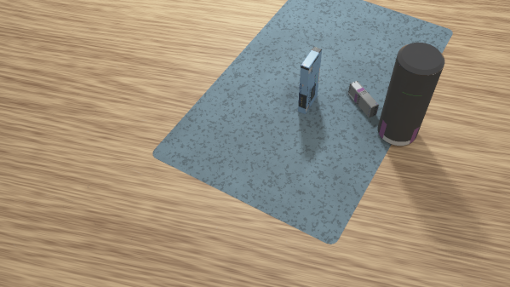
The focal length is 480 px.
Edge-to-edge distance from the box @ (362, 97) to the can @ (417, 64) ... 13 millimeters
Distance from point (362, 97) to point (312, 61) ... 97 millimeters
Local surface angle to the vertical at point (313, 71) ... 0 deg
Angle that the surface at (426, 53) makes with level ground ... 0 deg
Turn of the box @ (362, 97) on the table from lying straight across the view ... 63 deg
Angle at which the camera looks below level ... 51 deg
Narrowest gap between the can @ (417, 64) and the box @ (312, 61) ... 97 millimeters
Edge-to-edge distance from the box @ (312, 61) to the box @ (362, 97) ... 44 millimeters
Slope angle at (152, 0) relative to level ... 0 deg
